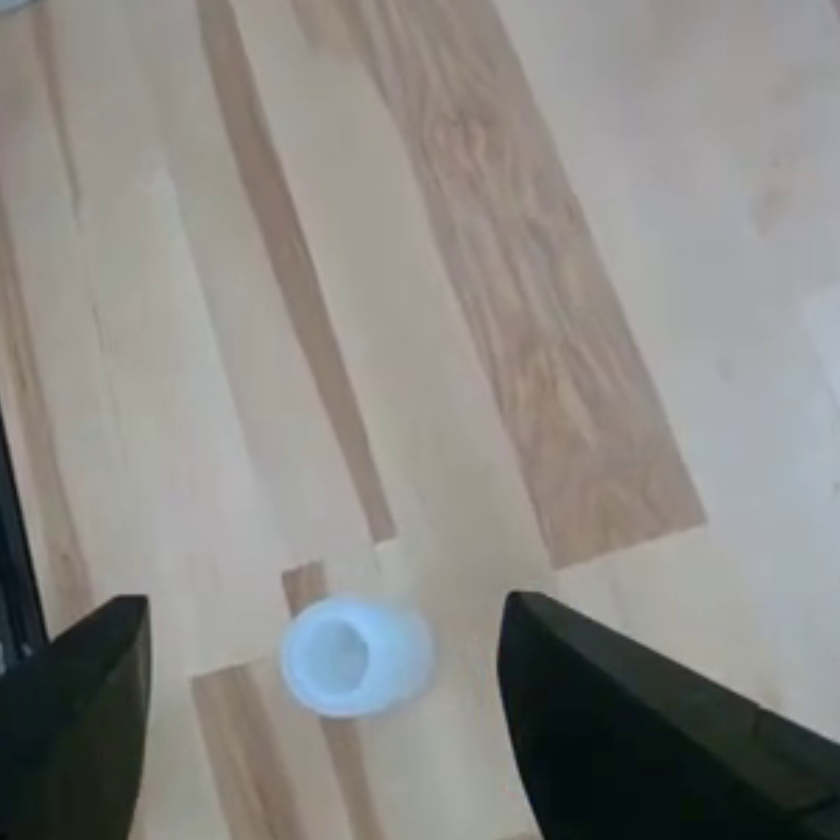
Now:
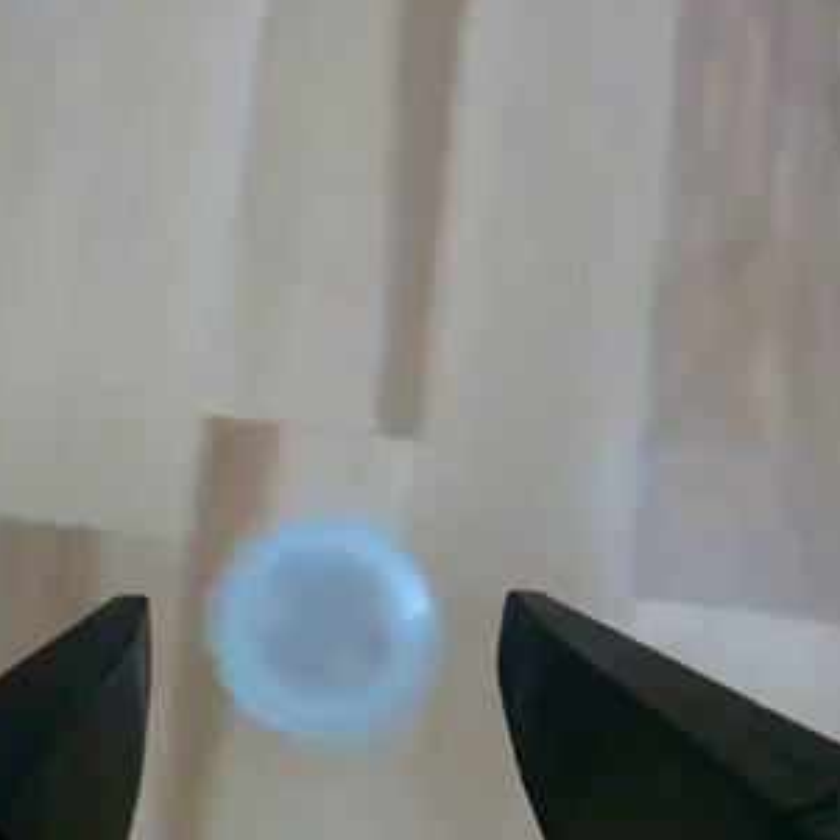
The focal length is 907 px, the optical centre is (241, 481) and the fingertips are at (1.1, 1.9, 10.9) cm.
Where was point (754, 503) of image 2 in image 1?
[600, 483]
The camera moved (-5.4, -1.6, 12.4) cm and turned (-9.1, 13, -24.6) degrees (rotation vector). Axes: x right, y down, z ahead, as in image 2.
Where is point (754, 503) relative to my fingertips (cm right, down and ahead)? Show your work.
In image 1: (600, 483)
Lens distortion: small
Corrected for the turn = (600, 483) rotated by (9.1, -13, 24.6) degrees = (382, 445)
Disparity in x = 382 − 754 = -372 px
Pixels from centre = 382 − 241 = 141 px
Depth = (focal length × move right − pixels from centre × move ahead) / disparity = (907 × (-5.4) − 141 × 12.4) / (-372) = (-4897.8 − 1748.4) / (-372) = -6646.2 / (-372) = 17.9 cm
Right of the camera = (x − centre x) × depth / focal length = (754 − 241) × 17.9 / 907 = 10.1 cm
Down from the camera = (y − centre y) × depth / focal length = (503 − 481) × 17.9 / 907 = 0.4 cm
From the fingertips = (right, down, depth) − fingertips = (10.1, 0.4, 17.9) − (1.1, 1.9, 10.9) = (9.0, -1.5, 7.0) cm
Would the fingertips close on that exact spot? no
